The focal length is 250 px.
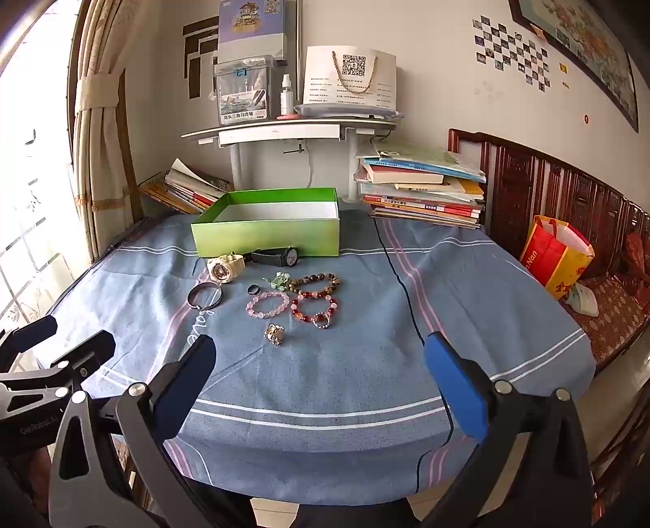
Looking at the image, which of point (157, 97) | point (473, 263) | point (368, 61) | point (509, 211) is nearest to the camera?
point (473, 263)

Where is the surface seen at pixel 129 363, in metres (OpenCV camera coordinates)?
(-0.248, 0.129, 0.234)

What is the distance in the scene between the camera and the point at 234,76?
459mm

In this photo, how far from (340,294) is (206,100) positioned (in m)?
0.72

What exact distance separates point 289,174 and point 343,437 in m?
0.72

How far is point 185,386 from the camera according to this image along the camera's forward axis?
7.3cm

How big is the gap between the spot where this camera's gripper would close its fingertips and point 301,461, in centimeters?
14.6

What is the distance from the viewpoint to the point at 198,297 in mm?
355

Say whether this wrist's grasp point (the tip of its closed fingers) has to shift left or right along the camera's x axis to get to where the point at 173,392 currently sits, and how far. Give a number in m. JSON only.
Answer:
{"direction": "left", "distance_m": 0.050}

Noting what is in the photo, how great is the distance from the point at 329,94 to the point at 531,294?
0.63m

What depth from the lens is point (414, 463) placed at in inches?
6.45

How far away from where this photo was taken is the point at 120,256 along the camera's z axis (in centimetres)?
46.6

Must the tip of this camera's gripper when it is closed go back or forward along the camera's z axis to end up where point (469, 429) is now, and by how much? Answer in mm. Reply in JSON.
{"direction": "back", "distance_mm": 72}

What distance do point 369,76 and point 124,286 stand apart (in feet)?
2.37

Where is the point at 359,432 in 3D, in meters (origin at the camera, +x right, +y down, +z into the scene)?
(0.035, 0.154, 0.190)

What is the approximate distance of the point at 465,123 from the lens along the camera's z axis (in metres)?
0.63

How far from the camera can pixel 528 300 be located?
321 millimetres

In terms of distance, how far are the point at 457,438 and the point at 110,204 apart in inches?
31.26

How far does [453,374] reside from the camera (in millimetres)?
77

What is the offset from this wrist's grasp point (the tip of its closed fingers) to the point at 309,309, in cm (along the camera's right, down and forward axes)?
(-1.7, 2.5, 20.6)

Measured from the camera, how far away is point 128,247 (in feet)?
1.65

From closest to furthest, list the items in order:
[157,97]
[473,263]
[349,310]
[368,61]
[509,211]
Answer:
[349,310] → [473,263] → [368,61] → [157,97] → [509,211]

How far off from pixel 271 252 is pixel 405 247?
257 millimetres

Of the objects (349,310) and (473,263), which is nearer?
(349,310)

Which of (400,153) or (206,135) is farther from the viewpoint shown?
(400,153)

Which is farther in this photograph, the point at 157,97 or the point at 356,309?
the point at 157,97

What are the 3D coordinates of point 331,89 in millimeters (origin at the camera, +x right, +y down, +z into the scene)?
(25, -433, 513)
